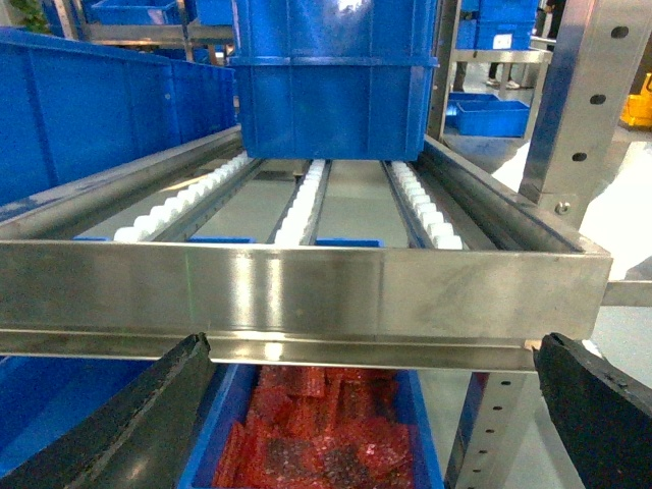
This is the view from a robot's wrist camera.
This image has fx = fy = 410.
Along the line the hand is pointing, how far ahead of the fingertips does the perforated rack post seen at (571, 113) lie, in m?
0.284 metres
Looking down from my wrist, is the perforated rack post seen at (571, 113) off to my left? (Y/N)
N
